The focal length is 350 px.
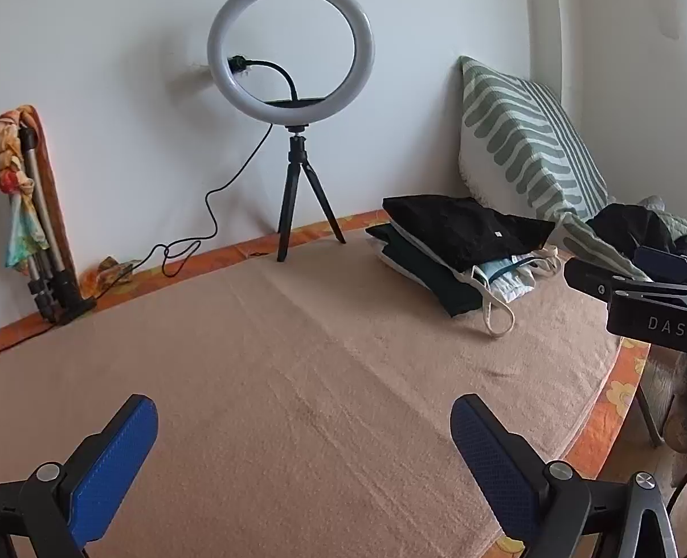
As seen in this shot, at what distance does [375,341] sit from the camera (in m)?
0.384

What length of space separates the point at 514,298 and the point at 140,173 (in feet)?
1.980

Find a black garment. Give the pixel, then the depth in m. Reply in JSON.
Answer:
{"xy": [458, 230], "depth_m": 0.478}

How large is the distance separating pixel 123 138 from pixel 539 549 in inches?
23.77

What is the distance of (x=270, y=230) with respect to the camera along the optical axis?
668mm

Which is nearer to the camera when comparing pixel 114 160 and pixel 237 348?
pixel 237 348

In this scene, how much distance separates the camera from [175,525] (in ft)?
0.602

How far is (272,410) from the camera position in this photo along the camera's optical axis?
0.294 m

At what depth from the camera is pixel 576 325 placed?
16.26 inches

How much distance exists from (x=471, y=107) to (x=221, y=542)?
0.984 meters

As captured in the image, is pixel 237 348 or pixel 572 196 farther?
pixel 572 196

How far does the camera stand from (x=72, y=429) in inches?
9.57

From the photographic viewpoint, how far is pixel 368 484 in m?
0.229

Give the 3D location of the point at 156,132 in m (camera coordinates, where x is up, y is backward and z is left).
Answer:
(0.238, -0.462, 0.289)

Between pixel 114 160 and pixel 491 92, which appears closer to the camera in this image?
pixel 114 160

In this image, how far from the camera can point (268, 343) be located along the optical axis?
1.241 ft

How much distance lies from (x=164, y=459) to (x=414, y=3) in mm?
966

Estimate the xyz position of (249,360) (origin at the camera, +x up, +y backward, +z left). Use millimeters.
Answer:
(-87, -353, 99)
